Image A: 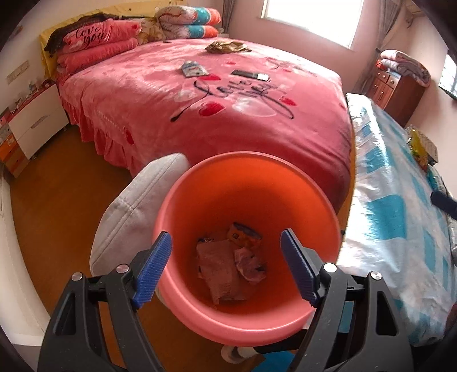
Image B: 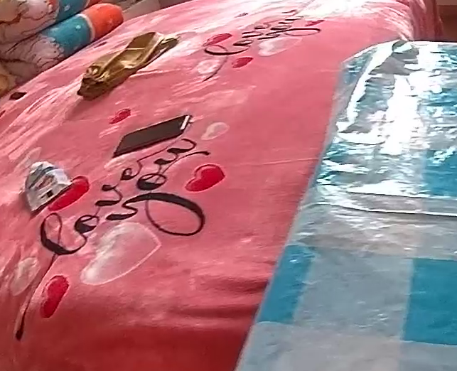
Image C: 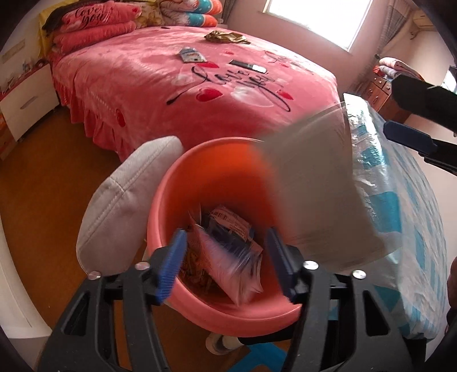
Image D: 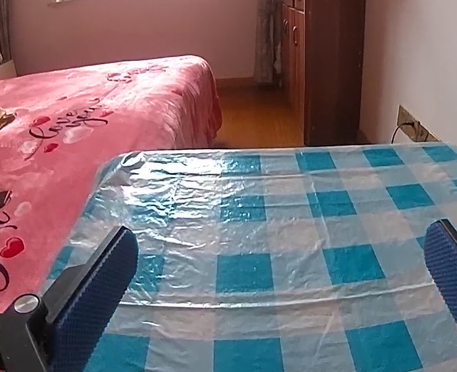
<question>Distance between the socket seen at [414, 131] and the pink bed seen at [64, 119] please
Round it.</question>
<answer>approx. 122 cm</answer>
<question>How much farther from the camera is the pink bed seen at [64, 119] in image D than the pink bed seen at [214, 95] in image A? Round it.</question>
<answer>68 cm</answer>
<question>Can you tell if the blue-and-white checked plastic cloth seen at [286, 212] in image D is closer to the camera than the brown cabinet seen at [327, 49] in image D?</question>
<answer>yes</answer>
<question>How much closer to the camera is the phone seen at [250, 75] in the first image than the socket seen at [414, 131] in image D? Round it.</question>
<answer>62 cm</answer>
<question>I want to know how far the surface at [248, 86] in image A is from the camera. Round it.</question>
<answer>approx. 47 cm</answer>
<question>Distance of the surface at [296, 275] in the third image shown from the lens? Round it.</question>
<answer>approx. 7 cm</answer>
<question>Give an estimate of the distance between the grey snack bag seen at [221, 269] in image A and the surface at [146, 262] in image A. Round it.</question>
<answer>approx. 26 cm</answer>
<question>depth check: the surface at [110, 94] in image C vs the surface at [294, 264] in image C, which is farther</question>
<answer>the surface at [110, 94] in image C</answer>
